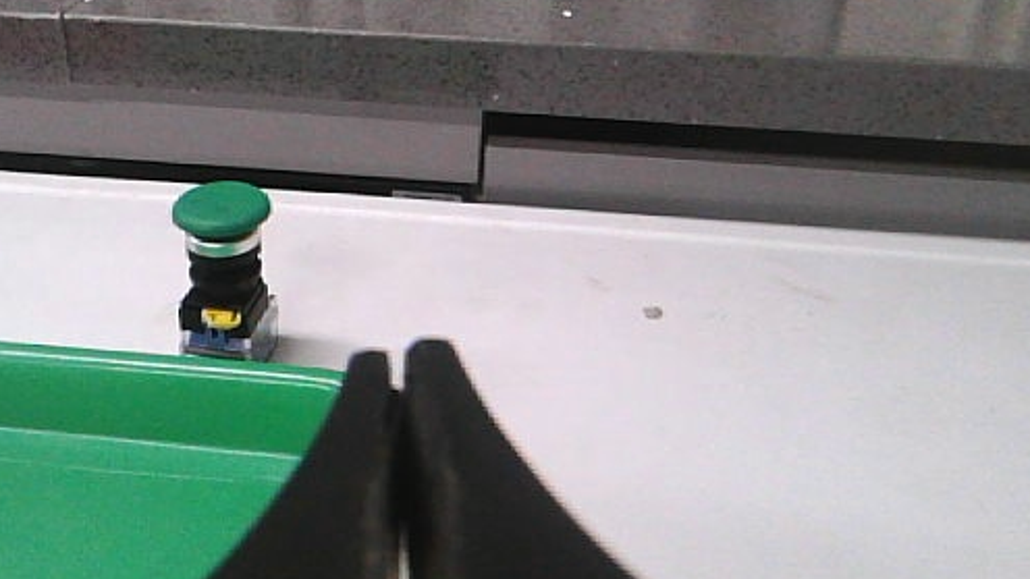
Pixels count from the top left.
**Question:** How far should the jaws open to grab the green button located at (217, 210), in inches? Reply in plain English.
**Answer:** The green button located at (217, 210) is approximately 1.4 inches in width.

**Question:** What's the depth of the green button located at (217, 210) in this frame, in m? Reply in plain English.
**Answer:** The camera sees the green button located at (217, 210) at a depth of 0.391 meters.

